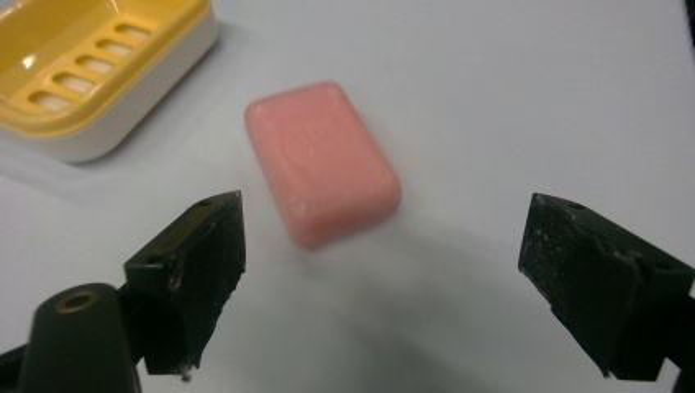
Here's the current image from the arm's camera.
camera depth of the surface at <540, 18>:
27.1 cm
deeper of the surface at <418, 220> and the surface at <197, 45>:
the surface at <197, 45>
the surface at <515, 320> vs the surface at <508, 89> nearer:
the surface at <515, 320>
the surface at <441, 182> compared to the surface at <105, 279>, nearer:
the surface at <105, 279>
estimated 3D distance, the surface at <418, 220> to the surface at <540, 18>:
20.9 cm
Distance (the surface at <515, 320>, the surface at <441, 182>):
7.4 cm
